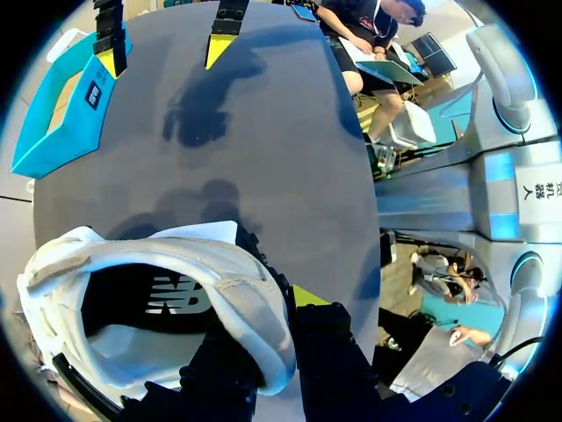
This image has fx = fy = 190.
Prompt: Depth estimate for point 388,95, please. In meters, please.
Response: ~0.827 m.

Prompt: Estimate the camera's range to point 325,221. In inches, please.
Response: ~15.0 in.

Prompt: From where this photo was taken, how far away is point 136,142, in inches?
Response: ~10.5 in.

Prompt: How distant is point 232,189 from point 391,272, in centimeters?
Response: ~171.1 cm.

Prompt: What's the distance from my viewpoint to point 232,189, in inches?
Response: ~12.8 in.

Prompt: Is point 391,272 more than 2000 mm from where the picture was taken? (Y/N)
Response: N.

